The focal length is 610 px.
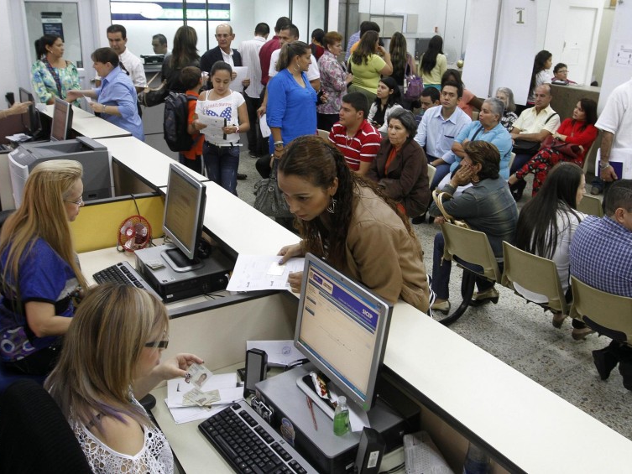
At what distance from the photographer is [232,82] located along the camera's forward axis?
7681mm

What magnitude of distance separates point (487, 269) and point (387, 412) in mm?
2091

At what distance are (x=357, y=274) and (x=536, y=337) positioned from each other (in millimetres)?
2227

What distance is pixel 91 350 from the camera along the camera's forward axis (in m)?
1.52

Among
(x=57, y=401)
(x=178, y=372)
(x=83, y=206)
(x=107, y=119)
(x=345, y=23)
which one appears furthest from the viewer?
(x=345, y=23)

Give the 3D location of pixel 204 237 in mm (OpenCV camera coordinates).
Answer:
(-537, 4, 2929)

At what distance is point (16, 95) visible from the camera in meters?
6.89

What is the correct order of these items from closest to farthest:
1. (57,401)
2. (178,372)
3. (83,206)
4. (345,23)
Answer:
(57,401), (178,372), (83,206), (345,23)

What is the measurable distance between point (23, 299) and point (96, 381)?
2.99ft

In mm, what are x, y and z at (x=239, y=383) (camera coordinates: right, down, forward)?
(-273, 524, 2175)

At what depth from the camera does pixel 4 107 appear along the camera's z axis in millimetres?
6825

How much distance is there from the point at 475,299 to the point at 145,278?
239 centimetres

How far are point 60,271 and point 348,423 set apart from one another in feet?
4.19

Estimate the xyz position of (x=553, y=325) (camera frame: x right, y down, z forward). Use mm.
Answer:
(1550, 581, 3980)

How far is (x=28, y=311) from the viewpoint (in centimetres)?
226

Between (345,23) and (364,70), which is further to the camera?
(345,23)

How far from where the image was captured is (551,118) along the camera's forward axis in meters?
6.53

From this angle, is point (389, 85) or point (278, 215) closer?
point (278, 215)

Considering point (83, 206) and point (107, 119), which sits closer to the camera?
point (83, 206)

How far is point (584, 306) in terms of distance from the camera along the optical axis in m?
3.15

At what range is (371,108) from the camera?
692 centimetres

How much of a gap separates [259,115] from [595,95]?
13.5 ft

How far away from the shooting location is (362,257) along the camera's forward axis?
79.0 inches
